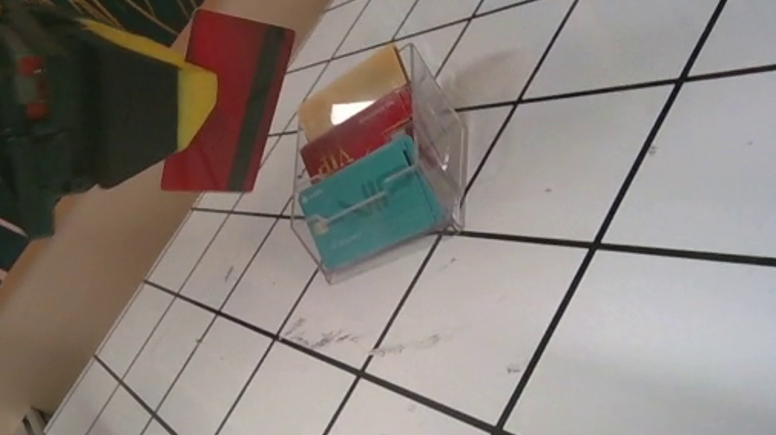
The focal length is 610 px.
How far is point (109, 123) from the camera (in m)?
0.233
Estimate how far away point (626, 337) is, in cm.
24.8
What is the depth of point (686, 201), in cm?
26.1
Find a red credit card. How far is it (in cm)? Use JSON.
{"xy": [244, 51], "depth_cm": 27.5}
